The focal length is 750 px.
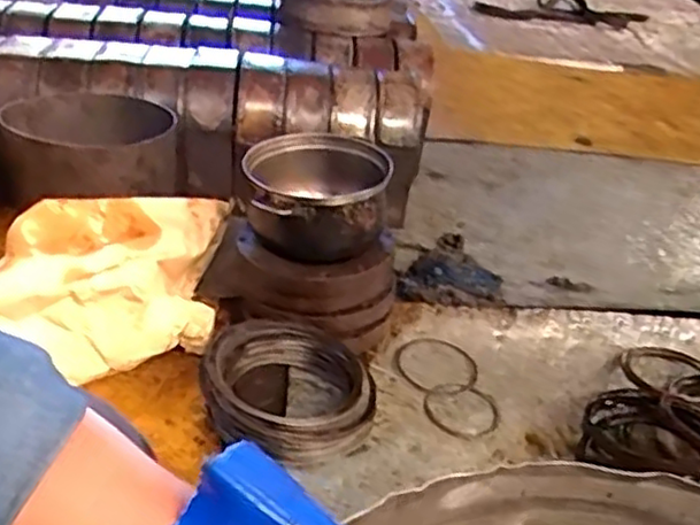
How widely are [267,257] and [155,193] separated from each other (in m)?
0.224

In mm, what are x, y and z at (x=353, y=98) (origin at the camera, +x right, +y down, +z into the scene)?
(6, -285, 1310)

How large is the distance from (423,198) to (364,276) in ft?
1.794

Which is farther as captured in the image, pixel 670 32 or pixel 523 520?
pixel 670 32

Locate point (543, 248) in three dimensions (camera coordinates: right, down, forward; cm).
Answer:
(35.0, -2.5, 135.7)

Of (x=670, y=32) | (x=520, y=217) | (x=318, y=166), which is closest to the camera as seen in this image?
(x=318, y=166)

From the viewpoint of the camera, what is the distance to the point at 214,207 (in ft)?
3.718

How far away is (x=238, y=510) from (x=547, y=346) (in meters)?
0.887

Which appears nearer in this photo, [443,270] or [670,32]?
[443,270]

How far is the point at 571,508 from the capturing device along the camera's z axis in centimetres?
51.8

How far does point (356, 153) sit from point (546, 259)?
468 mm

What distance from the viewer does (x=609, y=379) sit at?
3.569ft

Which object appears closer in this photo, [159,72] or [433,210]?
[159,72]

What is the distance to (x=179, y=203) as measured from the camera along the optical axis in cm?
111.6

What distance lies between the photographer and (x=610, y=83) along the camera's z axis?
2119mm

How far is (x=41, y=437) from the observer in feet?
1.065

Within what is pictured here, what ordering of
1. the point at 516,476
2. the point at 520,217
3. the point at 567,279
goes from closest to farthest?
the point at 516,476 → the point at 567,279 → the point at 520,217

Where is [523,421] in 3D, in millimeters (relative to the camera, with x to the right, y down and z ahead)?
(236, 216, 1017)

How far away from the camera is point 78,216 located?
1.038 meters

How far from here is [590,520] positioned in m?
0.525

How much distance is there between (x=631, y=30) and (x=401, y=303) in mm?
1712

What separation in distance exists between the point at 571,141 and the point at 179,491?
1.575 metres

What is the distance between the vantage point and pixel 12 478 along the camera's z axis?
1.036ft
